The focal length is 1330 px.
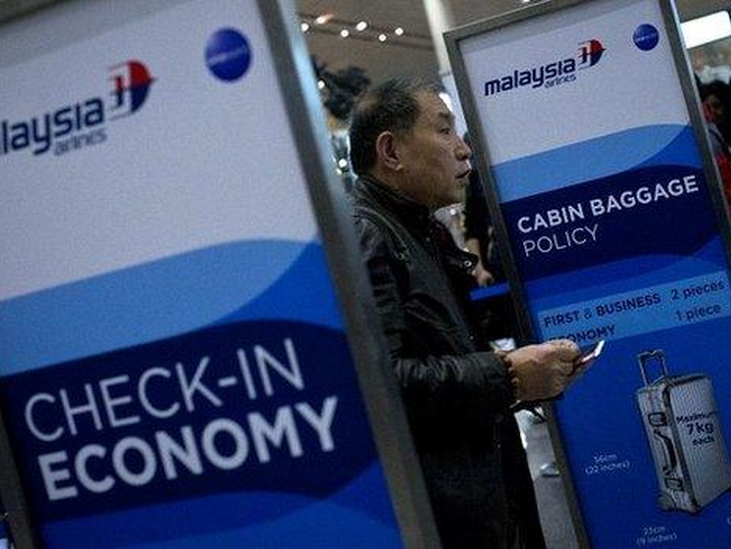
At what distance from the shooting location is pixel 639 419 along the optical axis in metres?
3.98

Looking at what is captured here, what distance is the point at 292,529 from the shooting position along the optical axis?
5.46 ft

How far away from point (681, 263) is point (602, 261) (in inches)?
9.2

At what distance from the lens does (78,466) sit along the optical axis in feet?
5.74

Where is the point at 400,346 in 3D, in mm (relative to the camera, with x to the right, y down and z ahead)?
(62, 127, 2343)

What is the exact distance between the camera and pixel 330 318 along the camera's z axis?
5.26 ft

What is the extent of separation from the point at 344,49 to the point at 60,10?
17.5 m

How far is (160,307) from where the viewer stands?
5.49 ft

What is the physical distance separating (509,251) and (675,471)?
2.69ft

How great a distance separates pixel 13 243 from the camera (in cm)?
175

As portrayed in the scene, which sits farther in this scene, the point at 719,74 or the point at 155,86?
the point at 719,74

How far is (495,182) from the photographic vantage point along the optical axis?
13.2 ft

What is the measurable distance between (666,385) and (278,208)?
249cm

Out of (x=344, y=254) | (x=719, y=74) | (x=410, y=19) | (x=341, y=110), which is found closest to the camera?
(x=344, y=254)

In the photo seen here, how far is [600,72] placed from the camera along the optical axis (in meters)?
3.86

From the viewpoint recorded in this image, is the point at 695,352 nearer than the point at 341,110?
Yes

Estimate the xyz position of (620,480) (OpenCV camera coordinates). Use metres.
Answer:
(0.78, 0.63, 4.03)

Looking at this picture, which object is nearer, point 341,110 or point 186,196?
point 186,196

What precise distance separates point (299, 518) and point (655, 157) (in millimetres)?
2448

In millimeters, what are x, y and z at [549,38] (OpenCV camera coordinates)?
(543, -698, 3918)

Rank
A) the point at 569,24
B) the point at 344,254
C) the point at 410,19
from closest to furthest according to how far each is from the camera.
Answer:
the point at 344,254 < the point at 569,24 < the point at 410,19

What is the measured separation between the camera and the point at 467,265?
2833 millimetres

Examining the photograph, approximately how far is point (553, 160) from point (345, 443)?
247cm
